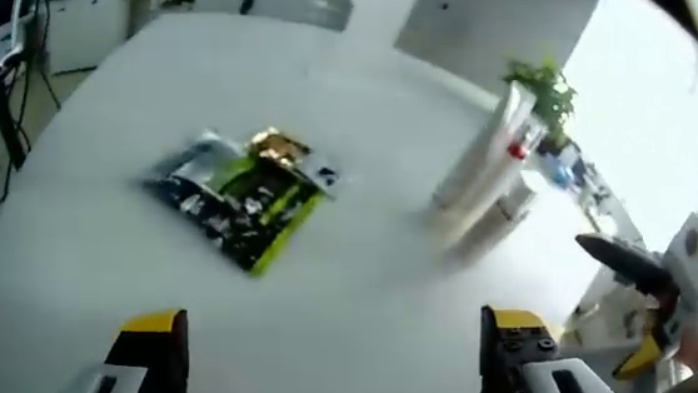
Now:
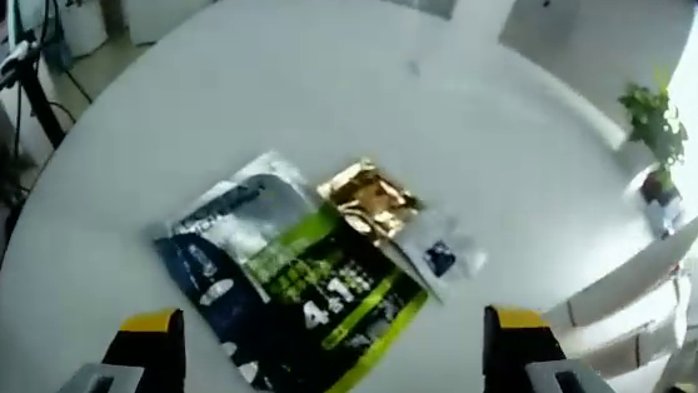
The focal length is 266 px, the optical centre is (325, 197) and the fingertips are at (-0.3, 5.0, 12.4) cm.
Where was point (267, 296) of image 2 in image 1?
[221, 198]
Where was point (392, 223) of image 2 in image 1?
[293, 159]
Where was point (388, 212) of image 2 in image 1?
[291, 153]
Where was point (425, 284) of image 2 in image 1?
[320, 189]
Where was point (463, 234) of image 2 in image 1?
[343, 165]
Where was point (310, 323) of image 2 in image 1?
[251, 209]
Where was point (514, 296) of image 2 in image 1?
[389, 198]
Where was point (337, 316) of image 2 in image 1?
[266, 205]
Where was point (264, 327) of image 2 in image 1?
[222, 214]
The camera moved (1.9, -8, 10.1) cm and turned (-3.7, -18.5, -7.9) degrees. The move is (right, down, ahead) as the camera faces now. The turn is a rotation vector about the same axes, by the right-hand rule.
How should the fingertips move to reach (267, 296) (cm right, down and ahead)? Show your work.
Match in image 1: (221, 198)
Lens distortion: too large to triangulate
Estimated depth ≈ 14.4 cm
Right of the camera ≈ -3.4 cm
Down from the camera ≈ 5.7 cm
Offset = (right, down, depth) − fingertips = (-3.4, 5.7, 14.4) − (-0.3, 5.0, 12.4) = (-3.1, 0.7, 2.0) cm
Would the fingertips close on that exact spot? no
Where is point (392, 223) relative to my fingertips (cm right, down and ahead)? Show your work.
Match in image 1: (293, 159)
Lens distortion: small
Corrected for the turn = (293, 159) rotated by (3.7, 18.5, 7.9) degrees = (387, 142)
Parallax in y = 142 − 223 = -81 px
Pixels from centre = 142 − 197 = -55 px
Depth = (focal length × move down − pixels from centre × move ahead) ÷ parallax = (266 × (-8) − (-55) × 10.1) ÷ (-81) = (-2128 − (-555.5)) ÷ (-81) = -1572.5 ÷ (-81) = 19.4 cm
Right of the camera = (x − centre x) × depth ÷ focal length = (392 − 325) × 19.4 ÷ 266 = 4.9 cm
Down from the camera = (y − centre y) × depth ÷ focal length = (223 − 197) × 19.4 ÷ 266 = 1.9 cm
Offset = (right, down, depth) − fingertips = (4.9, 1.9, 19.4) − (-0.3, 5.0, 12.4) = (5.2, -3.1, 7.0) cm
Would the fingertips close on that exact spot? no
